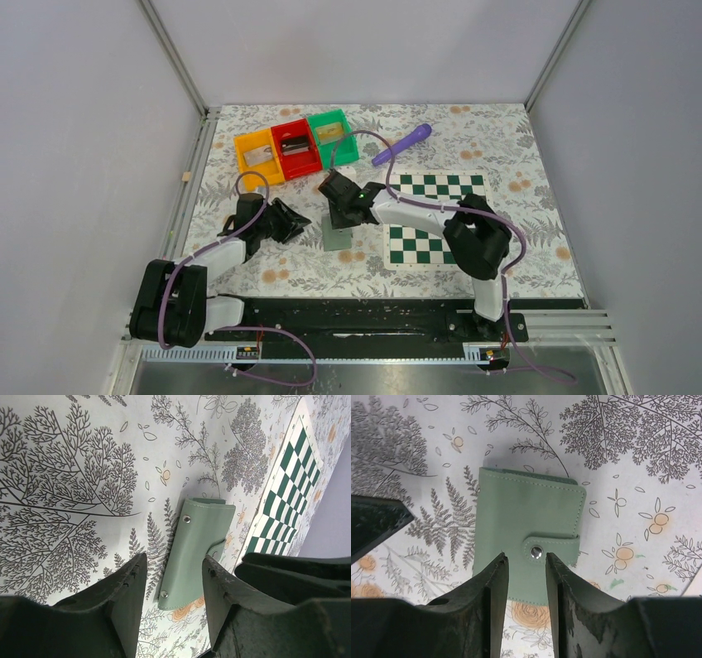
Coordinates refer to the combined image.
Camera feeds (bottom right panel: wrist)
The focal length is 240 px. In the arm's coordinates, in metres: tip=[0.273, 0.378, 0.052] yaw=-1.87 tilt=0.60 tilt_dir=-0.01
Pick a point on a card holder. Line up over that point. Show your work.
Card holder: at (526, 515)
Spot straight below the gripper: (535, 541)
Error right in the picture ≈ -0.006 m
Error up in the picture ≈ 0.020 m
Picture right, in the arm's axes = (cos(yaw), sin(yaw)) = (cos(-1.87), sin(-1.87)) = (-0.295, -0.956)
Picture up, in the arm's axes = (-sin(yaw), cos(yaw)) = (0.956, -0.295)
Move = error right × picture right + error up × picture up = -0.006 × (-0.295, -0.956) + 0.020 × (0.956, -0.295) = (0.021, 0.000) m
Target = tip + move = (0.273, 0.378) + (0.021, 0.000) = (0.294, 0.378) m
Length of the move = √(0.021² + 0.000²) = 0.021 m
Lined up already (within 0.02 m)? 0.021 ≥ 0.02, so no
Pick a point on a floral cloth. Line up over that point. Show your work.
Floral cloth: at (650, 450)
Spot straight below the gripper: (535, 541)
Error right in the picture ≈ 0.076 m
Error up in the picture ≈ 0.064 m
Picture right, in the arm's axes = (cos(yaw), sin(yaw)) = (cos(-1.87), sin(-1.87)) = (-0.295, -0.956)
Picture up, in the arm's axes = (-sin(yaw), cos(yaw)) = (0.956, -0.295)
Move = error right × picture right + error up × picture up = 0.076 × (-0.295, -0.956) + 0.064 × (0.956, -0.295) = (0.039, -0.092) m
Target = tip + move = (0.273, 0.378) + (0.039, -0.092) = (0.312, 0.286) m
Length of the move = √(0.039² + (-0.092)²) = 0.100 m
Lined up already (within 0.02 m)? 0.100 ≥ 0.02, so no
